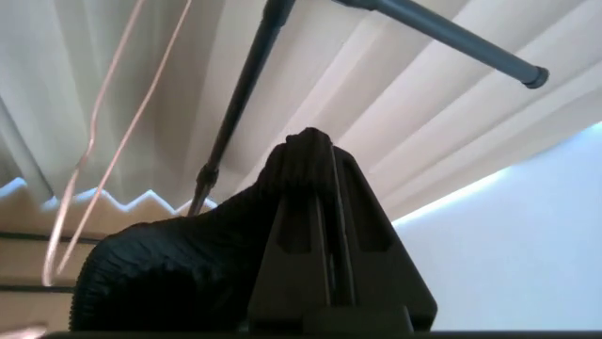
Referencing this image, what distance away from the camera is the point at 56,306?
96.3 cm

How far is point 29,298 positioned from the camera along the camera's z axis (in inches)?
36.98

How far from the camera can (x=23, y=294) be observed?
94.2cm

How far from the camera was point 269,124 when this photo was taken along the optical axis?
2.674ft

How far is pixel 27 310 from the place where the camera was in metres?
0.931

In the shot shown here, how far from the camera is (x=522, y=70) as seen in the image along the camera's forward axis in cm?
29.4

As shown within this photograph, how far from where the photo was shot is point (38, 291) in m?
0.959
